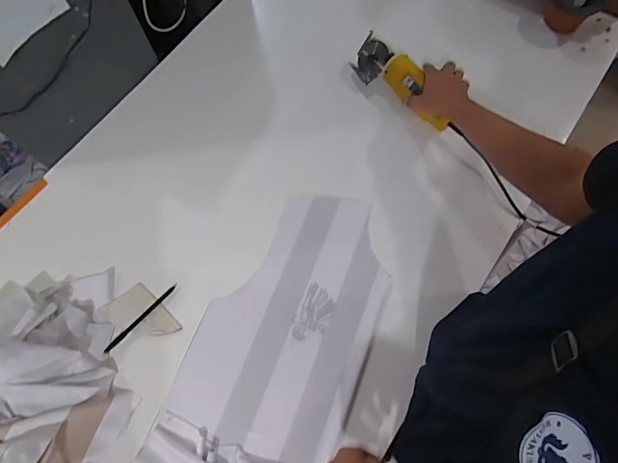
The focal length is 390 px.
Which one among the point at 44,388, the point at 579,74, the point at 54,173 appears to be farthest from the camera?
the point at 579,74

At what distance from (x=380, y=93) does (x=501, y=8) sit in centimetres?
35.3

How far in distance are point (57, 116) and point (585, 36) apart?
1056 millimetres

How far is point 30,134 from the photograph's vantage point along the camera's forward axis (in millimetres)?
670

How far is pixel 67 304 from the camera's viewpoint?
66.2cm

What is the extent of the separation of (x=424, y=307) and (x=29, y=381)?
61.4 centimetres

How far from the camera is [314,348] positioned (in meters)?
0.64

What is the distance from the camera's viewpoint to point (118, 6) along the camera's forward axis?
0.70 meters

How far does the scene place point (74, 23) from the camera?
64.6 centimetres

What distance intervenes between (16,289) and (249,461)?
1.517ft

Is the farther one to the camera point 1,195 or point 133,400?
point 1,195

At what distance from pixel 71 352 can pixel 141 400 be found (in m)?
0.13

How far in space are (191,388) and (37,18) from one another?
614mm

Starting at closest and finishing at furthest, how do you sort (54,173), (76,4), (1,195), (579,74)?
(76,4) < (54,173) < (579,74) < (1,195)

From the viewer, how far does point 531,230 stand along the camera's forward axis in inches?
27.04

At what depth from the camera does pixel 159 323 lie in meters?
0.65

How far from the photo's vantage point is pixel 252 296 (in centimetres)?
66.6

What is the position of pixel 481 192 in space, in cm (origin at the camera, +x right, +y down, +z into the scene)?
(31.1, -7.1, 70.8)

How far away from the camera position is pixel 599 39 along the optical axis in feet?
2.68

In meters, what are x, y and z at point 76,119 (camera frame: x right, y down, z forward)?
(-0.436, -0.211, 0.734)

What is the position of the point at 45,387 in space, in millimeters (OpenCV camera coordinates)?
(-383, 226, 568)

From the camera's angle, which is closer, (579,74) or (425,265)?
(425,265)

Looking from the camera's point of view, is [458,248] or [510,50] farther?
[510,50]
